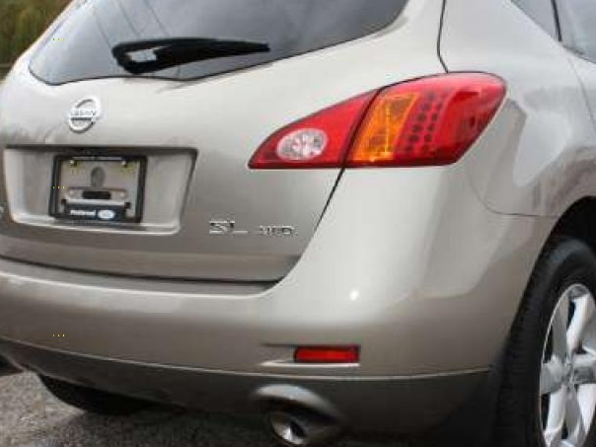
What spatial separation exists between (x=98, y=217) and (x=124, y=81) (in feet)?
1.18

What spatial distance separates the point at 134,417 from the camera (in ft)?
11.1

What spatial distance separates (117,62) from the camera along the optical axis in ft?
8.09

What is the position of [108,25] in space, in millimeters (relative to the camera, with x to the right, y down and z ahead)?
(-538, -564, 2649)

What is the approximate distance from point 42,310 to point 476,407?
1088 mm

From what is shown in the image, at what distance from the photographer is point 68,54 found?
267 cm

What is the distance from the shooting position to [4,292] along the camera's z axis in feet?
7.97

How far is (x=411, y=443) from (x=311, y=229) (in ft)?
1.94

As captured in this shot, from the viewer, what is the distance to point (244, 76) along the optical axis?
2.20 m

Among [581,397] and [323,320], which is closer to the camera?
[323,320]

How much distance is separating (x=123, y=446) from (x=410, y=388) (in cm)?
141

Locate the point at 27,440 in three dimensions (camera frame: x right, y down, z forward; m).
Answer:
(-0.92, 0.74, 3.21)

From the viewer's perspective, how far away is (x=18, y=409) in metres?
3.53

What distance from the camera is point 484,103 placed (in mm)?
2157

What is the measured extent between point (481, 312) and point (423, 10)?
76 cm

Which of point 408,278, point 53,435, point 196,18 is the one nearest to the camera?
point 408,278

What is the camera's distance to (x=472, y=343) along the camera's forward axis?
6.87ft

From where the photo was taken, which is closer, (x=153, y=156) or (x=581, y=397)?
(x=153, y=156)

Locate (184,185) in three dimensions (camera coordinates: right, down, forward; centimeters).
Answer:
(-27, -9, 219)

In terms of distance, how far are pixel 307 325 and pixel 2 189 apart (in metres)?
1.05

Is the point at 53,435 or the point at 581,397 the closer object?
the point at 581,397

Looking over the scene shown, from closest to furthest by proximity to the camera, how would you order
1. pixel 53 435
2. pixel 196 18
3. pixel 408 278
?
pixel 408 278, pixel 196 18, pixel 53 435

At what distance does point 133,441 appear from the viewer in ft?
10.4
